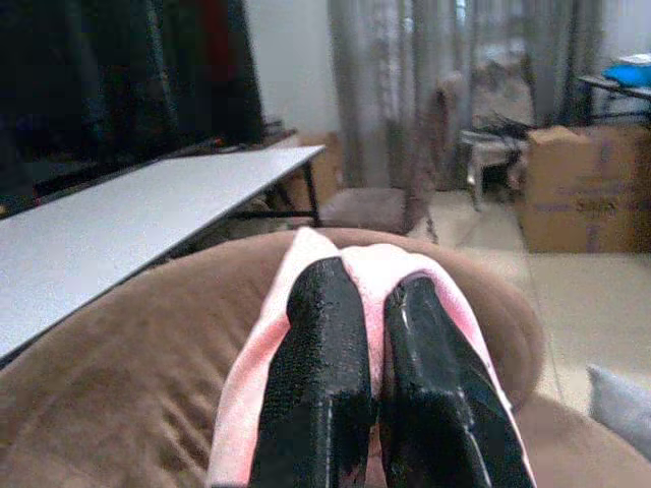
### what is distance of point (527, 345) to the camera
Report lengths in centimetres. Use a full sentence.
Point (527, 345) sits 71.6 centimetres from the camera.

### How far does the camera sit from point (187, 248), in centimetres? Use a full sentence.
The z-distance from the camera to point (187, 248) is 87.2 centimetres.

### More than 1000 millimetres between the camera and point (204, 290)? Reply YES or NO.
NO

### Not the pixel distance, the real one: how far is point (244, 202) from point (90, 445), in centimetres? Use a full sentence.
Measured in 3D, the distance from point (244, 202) to point (90, 445) is 63.4 centimetres.

